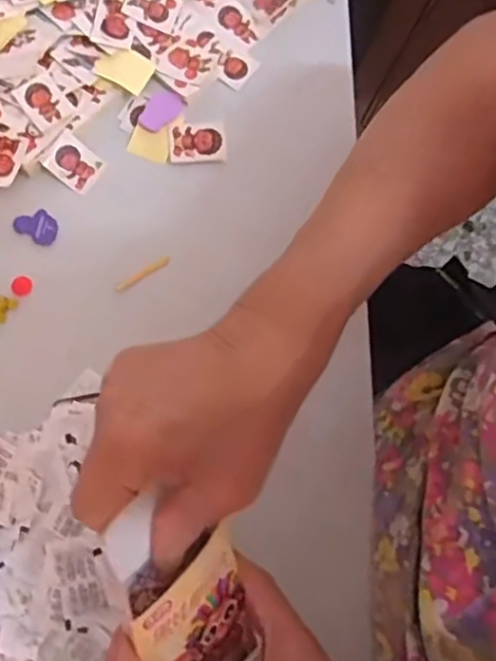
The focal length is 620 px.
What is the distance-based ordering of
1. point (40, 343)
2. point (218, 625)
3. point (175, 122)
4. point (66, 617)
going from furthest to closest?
point (175, 122), point (40, 343), point (66, 617), point (218, 625)

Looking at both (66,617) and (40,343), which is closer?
(66,617)

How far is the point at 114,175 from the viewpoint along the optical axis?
0.421 meters

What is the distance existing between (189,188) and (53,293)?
118 millimetres

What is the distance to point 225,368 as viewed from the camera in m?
0.267

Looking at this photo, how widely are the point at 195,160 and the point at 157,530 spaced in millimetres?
255

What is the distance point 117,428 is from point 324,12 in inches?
14.73

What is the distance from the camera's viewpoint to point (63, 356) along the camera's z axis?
0.392 metres

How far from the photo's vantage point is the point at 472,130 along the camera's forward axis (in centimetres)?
32.2

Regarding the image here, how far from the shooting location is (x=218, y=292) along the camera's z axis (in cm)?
40.7

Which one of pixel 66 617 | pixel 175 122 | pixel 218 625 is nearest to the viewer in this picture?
pixel 218 625

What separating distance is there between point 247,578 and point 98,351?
16.1 cm

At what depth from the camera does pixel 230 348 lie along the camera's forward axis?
0.274 meters

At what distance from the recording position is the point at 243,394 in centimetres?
26.1

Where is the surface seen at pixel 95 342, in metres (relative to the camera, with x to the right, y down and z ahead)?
(-0.101, 0.007, 0.399)

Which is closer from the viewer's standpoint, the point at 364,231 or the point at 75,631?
the point at 364,231

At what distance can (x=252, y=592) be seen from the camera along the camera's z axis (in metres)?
0.324

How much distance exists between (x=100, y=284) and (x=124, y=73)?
15.5cm

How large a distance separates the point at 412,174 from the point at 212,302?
5.78 inches

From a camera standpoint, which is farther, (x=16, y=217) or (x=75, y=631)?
(x=16, y=217)

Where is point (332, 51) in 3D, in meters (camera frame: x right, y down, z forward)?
(0.061, -0.208, 0.462)

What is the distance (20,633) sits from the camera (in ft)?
1.150

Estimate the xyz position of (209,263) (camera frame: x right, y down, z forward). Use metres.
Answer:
(-0.027, -0.045, 0.410)
